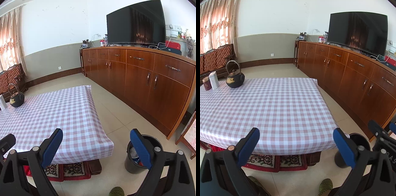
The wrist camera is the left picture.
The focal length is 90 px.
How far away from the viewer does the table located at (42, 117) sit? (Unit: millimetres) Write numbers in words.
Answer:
four hundred fourteen millimetres
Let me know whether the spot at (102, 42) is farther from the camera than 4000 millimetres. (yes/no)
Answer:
no
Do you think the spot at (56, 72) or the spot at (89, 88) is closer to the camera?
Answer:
the spot at (89, 88)
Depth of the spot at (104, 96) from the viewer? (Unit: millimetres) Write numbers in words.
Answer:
one thousand four hundred eighty-six millimetres
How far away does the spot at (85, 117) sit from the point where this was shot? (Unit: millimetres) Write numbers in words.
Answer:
four hundred five millimetres
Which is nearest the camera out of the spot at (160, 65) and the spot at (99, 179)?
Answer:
the spot at (99, 179)
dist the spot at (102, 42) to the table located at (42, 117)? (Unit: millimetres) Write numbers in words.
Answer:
one thousand nine hundred fifty-four millimetres
